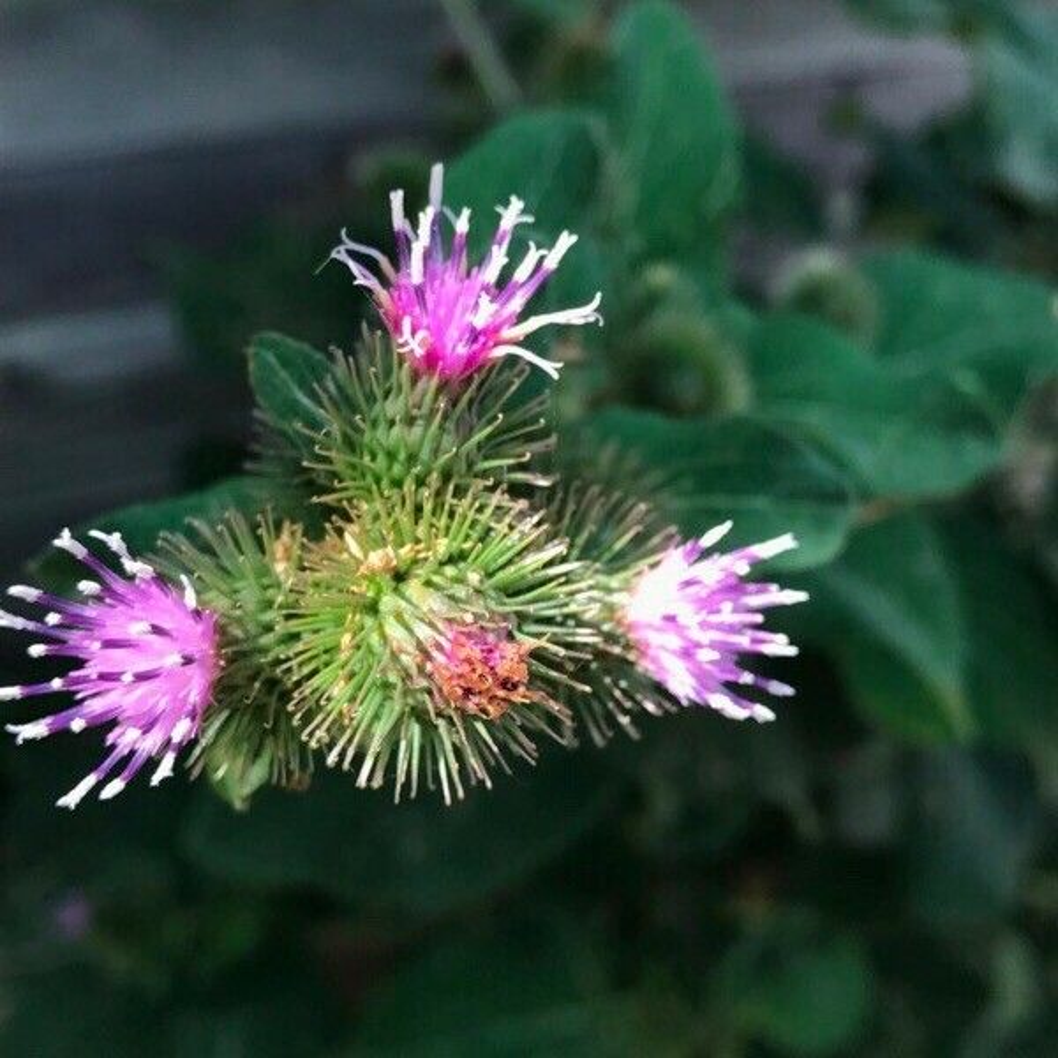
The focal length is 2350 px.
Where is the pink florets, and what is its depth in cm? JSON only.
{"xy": [459, 291], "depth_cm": 16.5}
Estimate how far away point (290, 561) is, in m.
0.168
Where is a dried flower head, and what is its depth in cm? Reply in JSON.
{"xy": [434, 637], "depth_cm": 15.7}
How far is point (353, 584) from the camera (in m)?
0.163
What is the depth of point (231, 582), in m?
0.167
